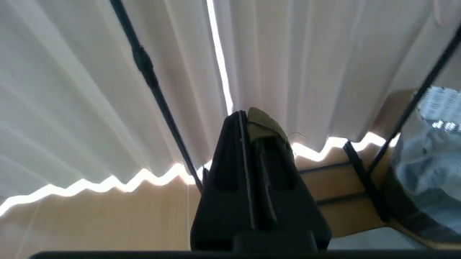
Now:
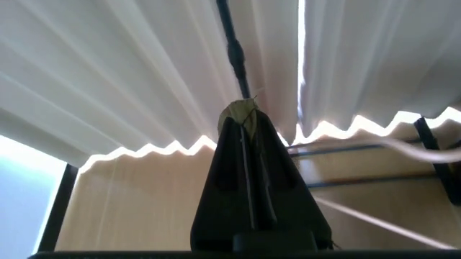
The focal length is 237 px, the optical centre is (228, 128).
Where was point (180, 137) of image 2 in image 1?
[116, 170]
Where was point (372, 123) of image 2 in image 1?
[307, 149]
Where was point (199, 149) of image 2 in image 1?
[138, 184]
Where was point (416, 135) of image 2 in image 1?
[346, 158]
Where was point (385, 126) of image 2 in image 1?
[319, 151]
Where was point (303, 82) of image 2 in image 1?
[232, 103]
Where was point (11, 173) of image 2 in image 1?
out of view
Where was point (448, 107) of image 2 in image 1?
[368, 132]
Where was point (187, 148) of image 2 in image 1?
[125, 184]
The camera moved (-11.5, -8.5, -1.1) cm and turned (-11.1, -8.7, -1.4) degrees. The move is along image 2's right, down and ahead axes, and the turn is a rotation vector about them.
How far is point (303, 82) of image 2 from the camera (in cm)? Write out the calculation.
Same point in image 1: (232, 103)
Lens distortion: small
With the camera's turn undone = (232, 103) rotated by (11.1, 8.7, 1.4) degrees = (271, 55)
Parallax in x = 271 − 303 = -32 px
Pixels from centre = 271 − 228 = 43 px
Depth = (focal length × move right − pixels from centre × move ahead) ÷ parallax = (237 × (-11.5) − 43 × (-1.1)) ÷ (-32) = (-2725.5 − (-47.3)) ÷ (-32) = -2678.2 ÷ (-32) = 83.7 cm
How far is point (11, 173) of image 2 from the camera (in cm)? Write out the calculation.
Same point in image 1: out of view, so can't triangulate
Depth ≈ 108.8 cm
